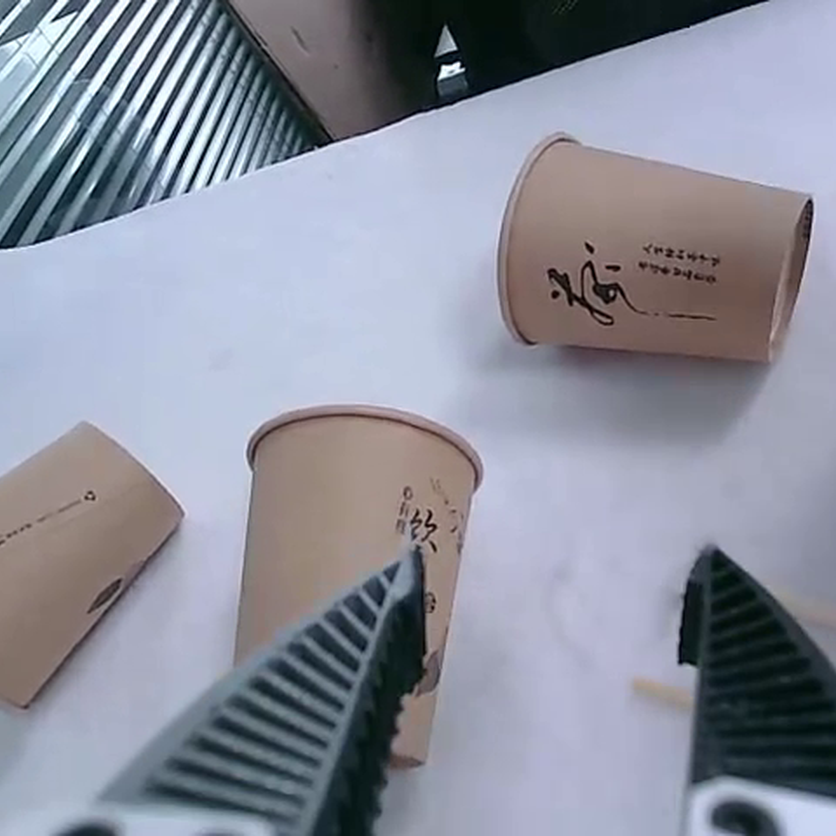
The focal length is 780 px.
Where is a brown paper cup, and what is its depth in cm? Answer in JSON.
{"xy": [627, 253], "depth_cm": 24.9}
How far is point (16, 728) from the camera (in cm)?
29.7
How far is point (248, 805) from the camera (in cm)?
8.0
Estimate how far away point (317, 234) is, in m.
0.451
